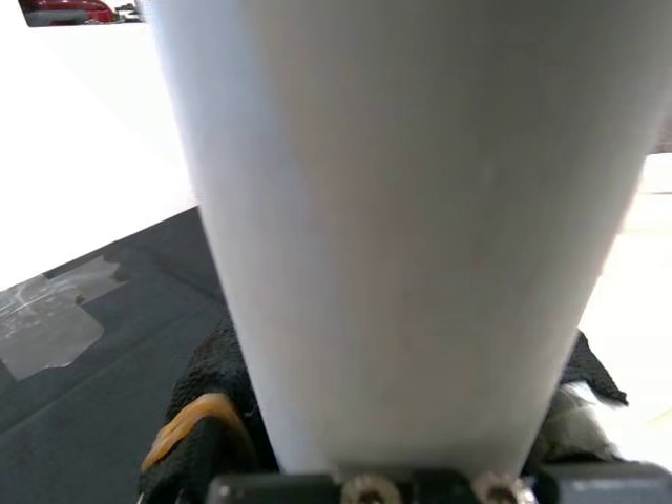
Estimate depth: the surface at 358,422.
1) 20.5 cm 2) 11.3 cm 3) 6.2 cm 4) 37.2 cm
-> 3) 6.2 cm
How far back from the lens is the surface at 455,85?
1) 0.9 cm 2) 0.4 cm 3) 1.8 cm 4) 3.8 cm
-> 4) 3.8 cm
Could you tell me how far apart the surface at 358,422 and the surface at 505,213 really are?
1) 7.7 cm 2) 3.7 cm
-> 2) 3.7 cm
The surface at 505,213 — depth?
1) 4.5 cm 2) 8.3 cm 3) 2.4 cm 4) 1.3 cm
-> 1) 4.5 cm
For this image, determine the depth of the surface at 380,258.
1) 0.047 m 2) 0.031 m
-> 1) 0.047 m
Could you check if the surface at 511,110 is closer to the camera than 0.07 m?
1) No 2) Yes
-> 2) Yes
